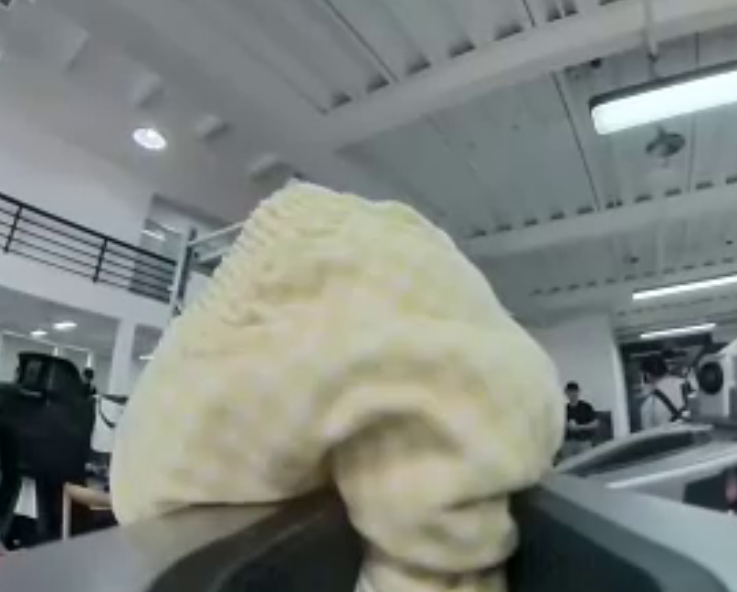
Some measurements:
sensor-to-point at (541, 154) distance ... 8.0 feet
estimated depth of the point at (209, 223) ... 27.5 feet
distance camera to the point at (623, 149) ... 7.4 feet
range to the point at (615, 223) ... 9.7 feet
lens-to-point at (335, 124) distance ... 7.1 feet
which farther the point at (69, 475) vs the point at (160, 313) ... the point at (160, 313)
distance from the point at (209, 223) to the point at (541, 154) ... 24.5 feet
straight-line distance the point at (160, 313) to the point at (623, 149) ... 24.2 feet
